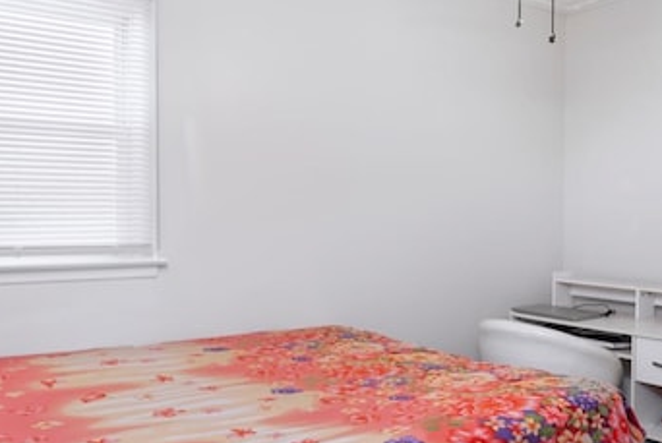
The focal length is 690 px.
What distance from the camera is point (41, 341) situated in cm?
270

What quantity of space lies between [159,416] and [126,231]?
1.23m

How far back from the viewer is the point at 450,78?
3681 mm

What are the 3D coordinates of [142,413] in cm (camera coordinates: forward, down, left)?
(184, 49, 48)

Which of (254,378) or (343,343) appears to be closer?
(254,378)

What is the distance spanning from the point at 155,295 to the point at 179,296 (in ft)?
0.30

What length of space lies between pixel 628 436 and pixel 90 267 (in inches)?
79.7

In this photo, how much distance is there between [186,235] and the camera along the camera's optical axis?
297 centimetres

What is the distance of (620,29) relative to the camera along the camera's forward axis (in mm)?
3791

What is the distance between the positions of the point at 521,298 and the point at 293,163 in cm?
161

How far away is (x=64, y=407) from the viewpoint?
6.26ft

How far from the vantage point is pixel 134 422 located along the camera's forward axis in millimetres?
1756

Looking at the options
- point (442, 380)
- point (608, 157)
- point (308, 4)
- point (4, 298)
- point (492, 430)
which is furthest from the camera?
point (608, 157)

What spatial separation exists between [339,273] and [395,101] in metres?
0.92

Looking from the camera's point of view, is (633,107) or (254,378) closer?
(254,378)

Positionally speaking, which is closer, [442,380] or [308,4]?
[442,380]

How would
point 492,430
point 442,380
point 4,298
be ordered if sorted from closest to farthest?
1. point 492,430
2. point 442,380
3. point 4,298

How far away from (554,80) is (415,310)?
5.53ft

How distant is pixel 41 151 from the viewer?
2.75 meters

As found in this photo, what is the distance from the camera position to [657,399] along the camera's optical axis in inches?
124

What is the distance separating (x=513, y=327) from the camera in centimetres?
308

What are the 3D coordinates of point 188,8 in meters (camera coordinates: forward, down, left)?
(2.98, -0.86, 0.56)

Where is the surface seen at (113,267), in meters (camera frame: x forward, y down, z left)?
(2.82, 0.18, 0.83)
